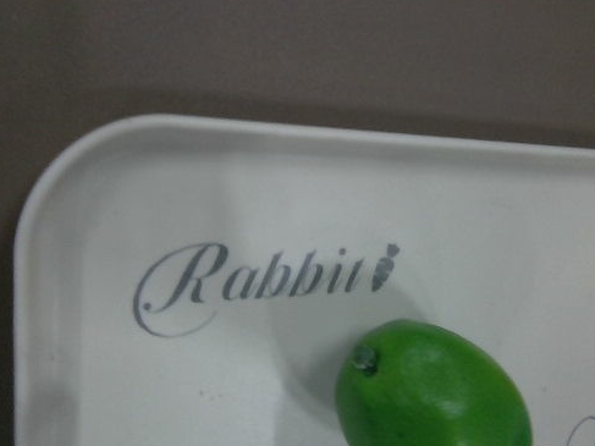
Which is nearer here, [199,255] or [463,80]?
[199,255]

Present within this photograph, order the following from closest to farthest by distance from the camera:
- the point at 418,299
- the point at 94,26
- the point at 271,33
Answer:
the point at 94,26 → the point at 271,33 → the point at 418,299

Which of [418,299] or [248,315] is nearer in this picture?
[248,315]

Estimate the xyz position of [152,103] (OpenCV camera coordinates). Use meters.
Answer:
(-0.046, -0.038, 0.180)

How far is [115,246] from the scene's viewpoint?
0.596ft

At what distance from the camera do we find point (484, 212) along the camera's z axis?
243 mm

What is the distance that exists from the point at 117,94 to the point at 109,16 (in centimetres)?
2.3

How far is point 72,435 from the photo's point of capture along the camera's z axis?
0.610 ft

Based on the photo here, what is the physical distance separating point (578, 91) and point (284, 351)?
0.591 ft

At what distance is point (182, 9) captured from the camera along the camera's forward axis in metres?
0.180

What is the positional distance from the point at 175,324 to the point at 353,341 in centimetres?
7.3

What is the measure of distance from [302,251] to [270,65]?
0.222 ft

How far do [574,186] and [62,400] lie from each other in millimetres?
231

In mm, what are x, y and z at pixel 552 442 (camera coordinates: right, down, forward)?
(126, 108, 283)

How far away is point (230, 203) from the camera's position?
19.5cm

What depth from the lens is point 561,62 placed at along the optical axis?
25.4 cm

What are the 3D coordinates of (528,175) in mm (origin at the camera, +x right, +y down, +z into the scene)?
(102, -21, 250)

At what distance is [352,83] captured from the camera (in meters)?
0.210

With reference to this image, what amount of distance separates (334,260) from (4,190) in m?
0.114

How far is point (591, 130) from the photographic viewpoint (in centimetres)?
26.8

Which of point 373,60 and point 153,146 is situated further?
point 373,60

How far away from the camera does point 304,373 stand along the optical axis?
8.67 inches

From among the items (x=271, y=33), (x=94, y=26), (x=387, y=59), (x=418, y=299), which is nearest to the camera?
(x=94, y=26)
